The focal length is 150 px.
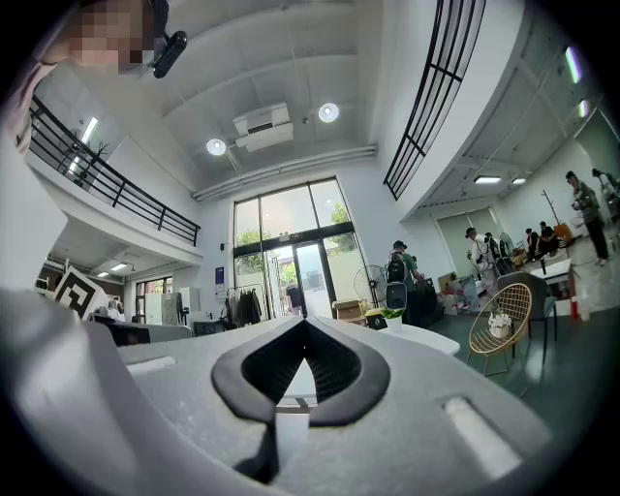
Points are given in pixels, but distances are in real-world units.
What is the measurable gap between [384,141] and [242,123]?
370.5cm

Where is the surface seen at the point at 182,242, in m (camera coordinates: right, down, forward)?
(-3.377, -0.068, 3.307)

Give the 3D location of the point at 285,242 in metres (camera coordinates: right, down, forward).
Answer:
(-0.564, -0.067, 3.880)

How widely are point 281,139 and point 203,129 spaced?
2273 mm

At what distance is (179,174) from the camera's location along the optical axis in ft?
11.326

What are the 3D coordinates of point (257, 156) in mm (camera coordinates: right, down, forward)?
(-1625, -2939, 4290)

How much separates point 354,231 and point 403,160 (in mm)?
2111

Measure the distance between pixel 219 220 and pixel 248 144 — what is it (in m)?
2.389

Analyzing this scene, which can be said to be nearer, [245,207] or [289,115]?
[289,115]

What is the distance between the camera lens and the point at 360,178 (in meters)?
3.930

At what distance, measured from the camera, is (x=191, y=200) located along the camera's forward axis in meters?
4.023

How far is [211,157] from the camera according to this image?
3.860 metres

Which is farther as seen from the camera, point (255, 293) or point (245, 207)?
point (245, 207)

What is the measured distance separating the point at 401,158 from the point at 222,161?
5.224 m

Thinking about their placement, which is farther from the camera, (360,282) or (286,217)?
(286,217)

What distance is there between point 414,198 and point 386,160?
167.1 cm

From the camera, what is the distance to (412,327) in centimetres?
70.1

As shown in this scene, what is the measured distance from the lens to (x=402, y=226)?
3.303 meters

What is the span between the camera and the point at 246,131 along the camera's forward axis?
10.009ft

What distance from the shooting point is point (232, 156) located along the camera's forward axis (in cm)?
367.5

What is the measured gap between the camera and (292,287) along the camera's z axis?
11.545 feet
